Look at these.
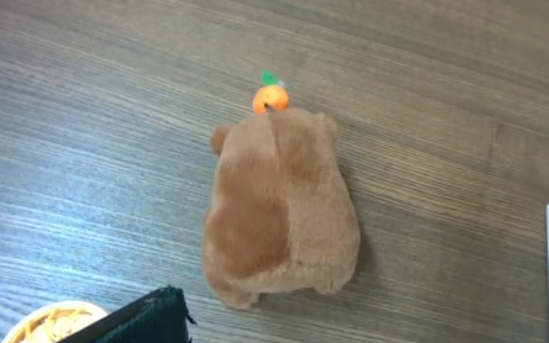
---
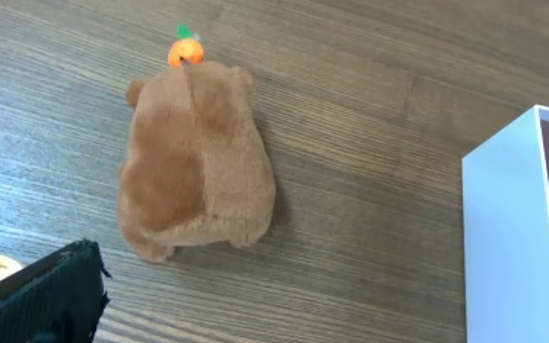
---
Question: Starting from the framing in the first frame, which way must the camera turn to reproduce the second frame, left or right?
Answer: right

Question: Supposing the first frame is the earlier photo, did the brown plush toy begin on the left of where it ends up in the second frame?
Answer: no

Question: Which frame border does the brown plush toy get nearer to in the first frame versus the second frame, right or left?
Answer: right

